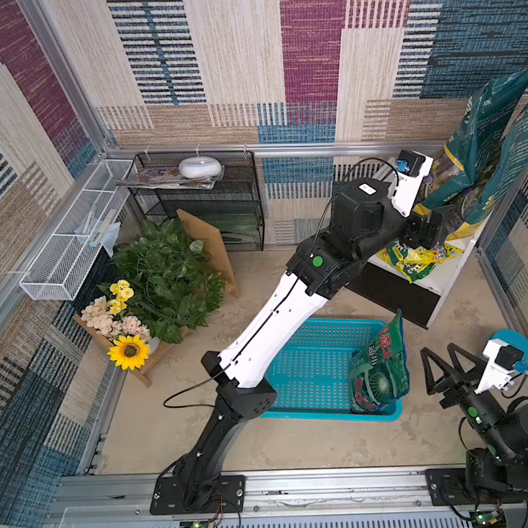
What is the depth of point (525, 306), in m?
1.040
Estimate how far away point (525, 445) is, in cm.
47.5
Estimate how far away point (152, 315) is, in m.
0.833
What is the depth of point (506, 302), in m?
1.128
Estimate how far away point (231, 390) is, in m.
0.485
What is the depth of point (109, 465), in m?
0.797
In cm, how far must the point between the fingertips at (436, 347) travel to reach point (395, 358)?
10.4
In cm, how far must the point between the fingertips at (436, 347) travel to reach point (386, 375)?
14.9
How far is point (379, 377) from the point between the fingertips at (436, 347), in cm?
17.1
